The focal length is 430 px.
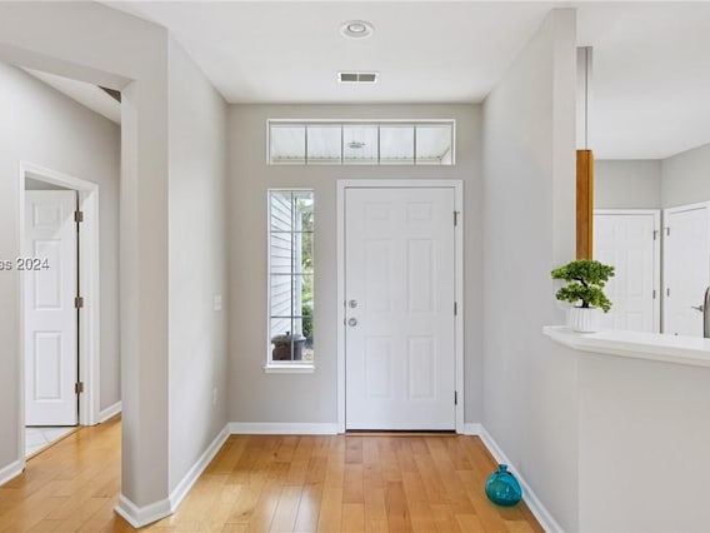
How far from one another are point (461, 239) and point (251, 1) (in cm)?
225

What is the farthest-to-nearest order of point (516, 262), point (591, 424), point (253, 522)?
point (516, 262) > point (253, 522) > point (591, 424)

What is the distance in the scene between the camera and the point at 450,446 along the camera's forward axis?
3313 mm

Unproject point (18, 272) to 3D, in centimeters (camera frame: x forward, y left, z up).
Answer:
(277, 218, -4)

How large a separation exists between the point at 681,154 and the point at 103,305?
6.16 m

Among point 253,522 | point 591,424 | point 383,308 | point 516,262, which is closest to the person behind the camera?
point 591,424

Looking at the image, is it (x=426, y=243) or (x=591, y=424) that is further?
(x=426, y=243)

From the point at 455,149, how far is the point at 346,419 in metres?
2.40

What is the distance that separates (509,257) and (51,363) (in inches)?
147

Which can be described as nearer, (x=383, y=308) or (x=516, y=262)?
(x=516, y=262)

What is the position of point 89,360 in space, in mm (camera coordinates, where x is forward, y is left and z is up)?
(3625, 2240, -795)

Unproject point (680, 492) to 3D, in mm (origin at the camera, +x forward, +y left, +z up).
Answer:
(1784, -1335, -925)

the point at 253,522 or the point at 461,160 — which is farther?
the point at 461,160

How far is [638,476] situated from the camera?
1867mm

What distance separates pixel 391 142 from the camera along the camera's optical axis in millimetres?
3622

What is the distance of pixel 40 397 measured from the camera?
3.59 m

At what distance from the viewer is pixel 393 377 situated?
3.55 meters

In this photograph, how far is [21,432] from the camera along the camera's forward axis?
281 cm

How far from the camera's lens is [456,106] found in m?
3.56

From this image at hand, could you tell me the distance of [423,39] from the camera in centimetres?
251

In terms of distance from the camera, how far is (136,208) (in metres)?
2.29

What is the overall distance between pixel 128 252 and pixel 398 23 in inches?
75.2

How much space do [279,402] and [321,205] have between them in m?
1.65
